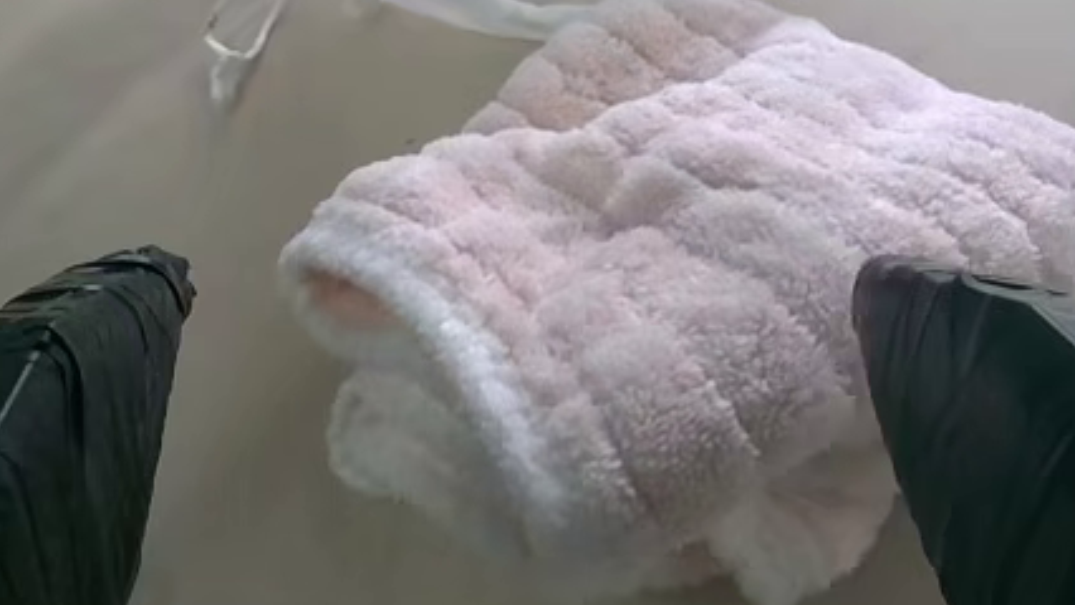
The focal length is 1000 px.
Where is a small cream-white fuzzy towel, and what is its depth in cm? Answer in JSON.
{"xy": [581, 301], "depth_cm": 13.5}
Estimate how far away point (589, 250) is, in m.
0.149
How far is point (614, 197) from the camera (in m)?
0.153
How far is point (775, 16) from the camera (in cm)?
19.7
